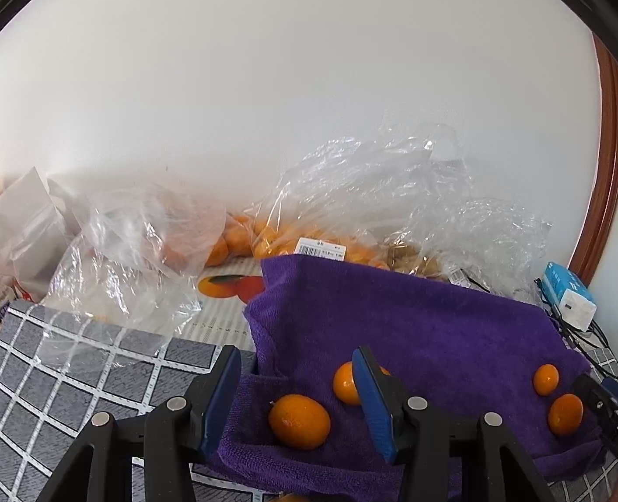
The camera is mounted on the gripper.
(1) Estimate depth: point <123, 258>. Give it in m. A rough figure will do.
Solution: 0.21 m
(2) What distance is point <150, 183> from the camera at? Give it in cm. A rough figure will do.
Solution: 37 cm
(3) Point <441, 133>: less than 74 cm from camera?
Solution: Yep
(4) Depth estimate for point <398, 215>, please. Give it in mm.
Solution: 344 mm
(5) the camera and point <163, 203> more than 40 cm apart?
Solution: Nope
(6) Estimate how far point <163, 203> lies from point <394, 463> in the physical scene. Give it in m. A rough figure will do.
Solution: 0.30 m
